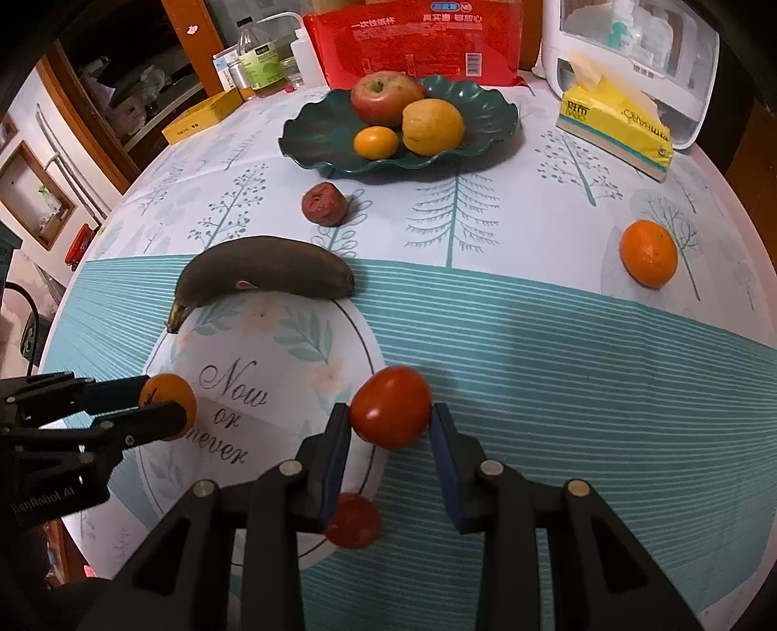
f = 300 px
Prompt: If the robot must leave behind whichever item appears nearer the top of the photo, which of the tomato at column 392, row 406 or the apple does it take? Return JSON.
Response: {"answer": "the tomato"}

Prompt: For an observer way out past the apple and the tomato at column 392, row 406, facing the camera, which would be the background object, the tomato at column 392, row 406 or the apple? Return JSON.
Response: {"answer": "the tomato"}

